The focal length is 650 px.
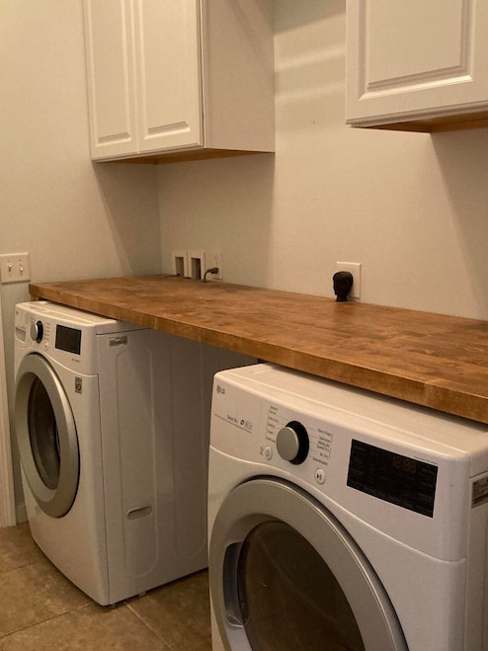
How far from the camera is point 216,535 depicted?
1.40 m

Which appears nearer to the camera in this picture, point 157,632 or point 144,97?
point 157,632

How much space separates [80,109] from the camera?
9.20ft

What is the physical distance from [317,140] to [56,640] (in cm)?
179

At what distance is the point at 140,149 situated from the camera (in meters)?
2.51

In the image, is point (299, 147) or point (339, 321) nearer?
point (339, 321)

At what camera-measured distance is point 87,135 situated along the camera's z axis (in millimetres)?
2844

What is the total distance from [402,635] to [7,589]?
1.71 meters

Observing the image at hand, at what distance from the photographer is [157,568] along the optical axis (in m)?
2.27

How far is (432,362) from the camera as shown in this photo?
4.19ft

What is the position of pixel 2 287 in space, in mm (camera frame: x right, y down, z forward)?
(-983, -154, 2681)

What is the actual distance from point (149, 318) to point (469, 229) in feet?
3.08

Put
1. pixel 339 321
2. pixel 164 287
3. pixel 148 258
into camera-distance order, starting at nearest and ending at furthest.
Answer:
pixel 339 321 < pixel 164 287 < pixel 148 258

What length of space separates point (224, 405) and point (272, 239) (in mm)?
1203

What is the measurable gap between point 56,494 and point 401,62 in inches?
68.3

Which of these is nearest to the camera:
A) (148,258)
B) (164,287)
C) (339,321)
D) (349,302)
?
(339,321)

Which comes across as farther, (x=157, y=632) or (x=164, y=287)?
(x=164, y=287)

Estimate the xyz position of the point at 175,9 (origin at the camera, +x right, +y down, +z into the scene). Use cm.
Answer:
(-24, -110, 223)

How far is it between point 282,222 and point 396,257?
1.83 feet

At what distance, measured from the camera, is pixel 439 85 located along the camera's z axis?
141 centimetres

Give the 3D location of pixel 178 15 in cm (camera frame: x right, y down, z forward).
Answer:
(-23, -107, 222)

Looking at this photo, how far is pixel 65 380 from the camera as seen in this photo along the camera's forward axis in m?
2.14

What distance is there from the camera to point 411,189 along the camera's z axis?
1.91 meters
